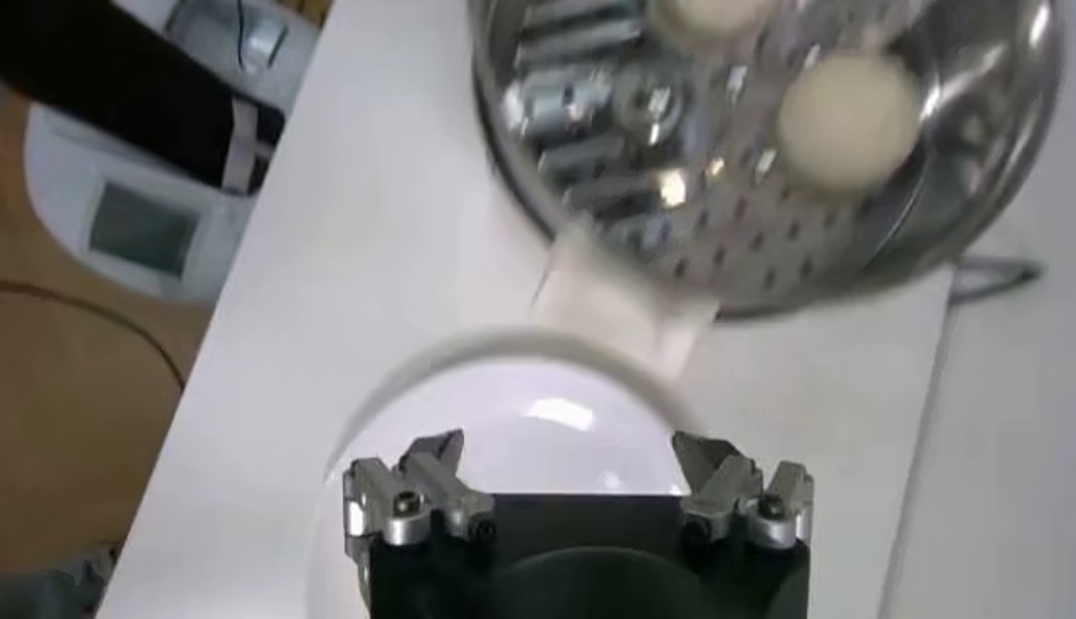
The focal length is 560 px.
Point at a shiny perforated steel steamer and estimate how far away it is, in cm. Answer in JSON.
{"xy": [629, 108], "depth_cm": 33.1}
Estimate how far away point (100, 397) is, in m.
1.163
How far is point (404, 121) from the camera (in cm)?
47.0
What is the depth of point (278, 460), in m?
0.436
